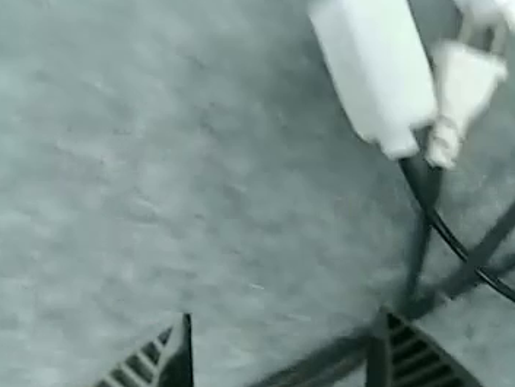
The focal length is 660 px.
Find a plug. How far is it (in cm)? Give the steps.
Position in the image: (362, 21)
Opposite edges: (333, 80), (423, 49)
Size in pixels = sqrt((423 - 333)**2 + (80 - 49)**2) = 95 px
Physical size ~ 3.1 cm
Depth = focal length * physical size / size in pixels = 660 * 3.1 / 95 = 21.5 cm
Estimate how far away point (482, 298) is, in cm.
22.7
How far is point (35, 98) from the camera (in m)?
0.23
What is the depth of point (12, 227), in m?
0.23
